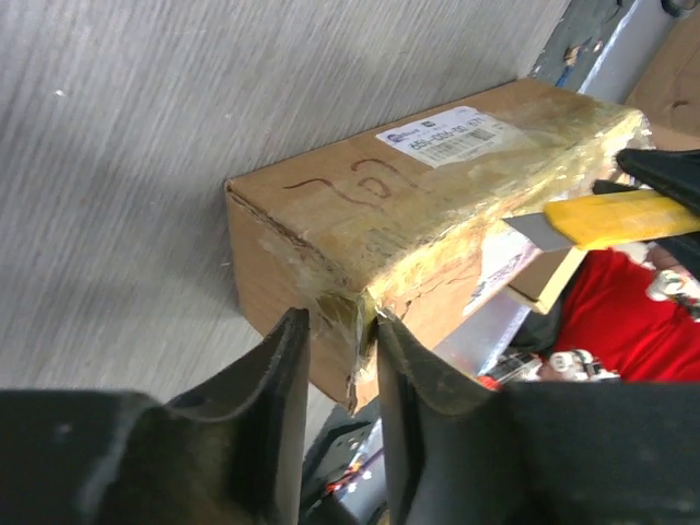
Looking through the camera, the surface at (163,211) is about 5.6 in away.
The surface at (684,104) lies at roughly 18.7 in from the camera.
The segment joining the surface at (340,399) and the surface at (44,266) has a length of 4.1 in.
Straight-line distance, the surface at (6,168) to the surface at (684,104): 24.0 in.
The range from the camera to the surface at (44,266) is 4.9 in.
